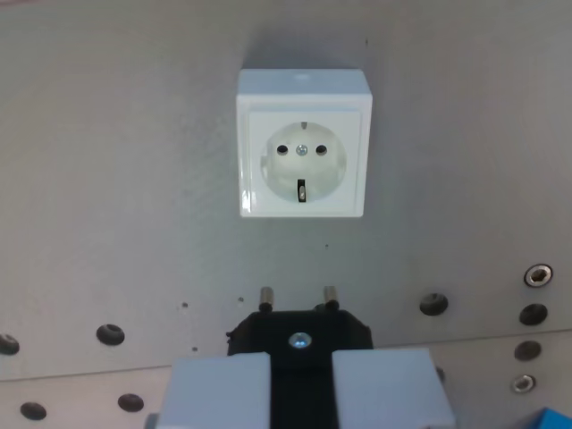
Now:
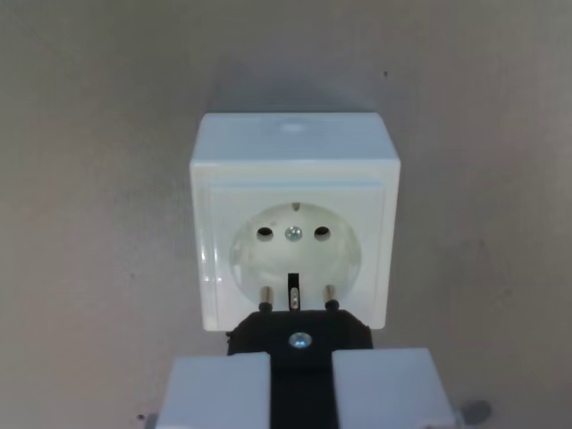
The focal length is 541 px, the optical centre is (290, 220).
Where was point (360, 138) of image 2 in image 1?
[348, 83]
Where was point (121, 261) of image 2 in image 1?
[176, 179]
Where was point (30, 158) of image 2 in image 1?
[117, 101]
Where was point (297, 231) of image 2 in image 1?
[304, 149]
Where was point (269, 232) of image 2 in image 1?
[285, 149]
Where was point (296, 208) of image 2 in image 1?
[304, 127]
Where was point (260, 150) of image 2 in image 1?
[281, 89]
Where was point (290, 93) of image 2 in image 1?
[300, 55]
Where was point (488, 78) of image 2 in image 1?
[438, 45]
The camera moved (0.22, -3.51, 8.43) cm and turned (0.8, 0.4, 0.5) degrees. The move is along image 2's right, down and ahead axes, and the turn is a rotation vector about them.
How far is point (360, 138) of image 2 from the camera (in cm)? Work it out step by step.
Same point in image 1: (348, 83)
Lens distortion: small
Corrected for the turn = (348, 83) rotated by (-0.8, -0.4, -0.5) degrees = (343, 91)
Shift in y = 91 - 138 = -47 px
Pixels from centre = 91 - 220 = -129 px
Depth = (focal length * move down - pixels from centre * move ahead) / shift = (541 * (-3.51) - (-129) * 8.43) / (-47) = (-1898.91 - (-1087.47)) / (-47) = -811.44 / (-47) = 17.3 cm
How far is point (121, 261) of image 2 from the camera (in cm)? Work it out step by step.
Same point in image 1: (176, 179)
Lens distortion: small
Corrected for the turn = (176, 179) rotated by (-0.8, -0.4, -0.5) degrees = (172, 188)
Shift in y = 188 - 261 = -73 px
Pixels from centre = 188 - 220 = -32 px
Depth = (focal length * move down - pixels from centre * move ahead) / shift = (541 * (-3.51) - (-32) * 8.43) / (-73) = (-1898.91 - (-269.76)) / (-73) = -1629.15 / (-73) = 22.3 cm
